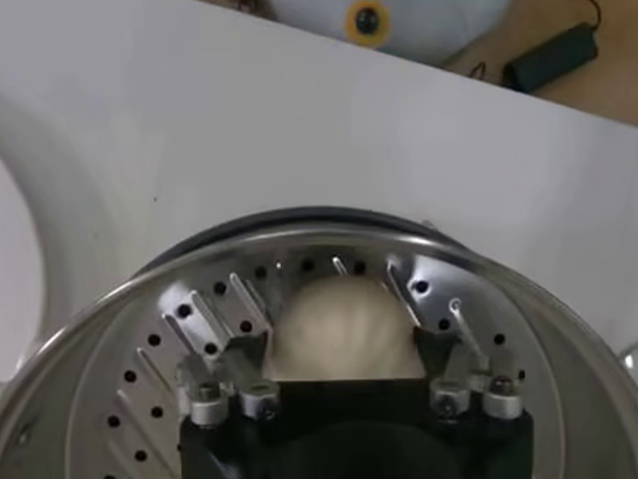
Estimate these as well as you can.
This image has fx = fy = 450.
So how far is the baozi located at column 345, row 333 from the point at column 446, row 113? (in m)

0.23m

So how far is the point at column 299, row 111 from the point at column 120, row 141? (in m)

0.15m

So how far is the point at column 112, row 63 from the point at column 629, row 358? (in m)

0.52m

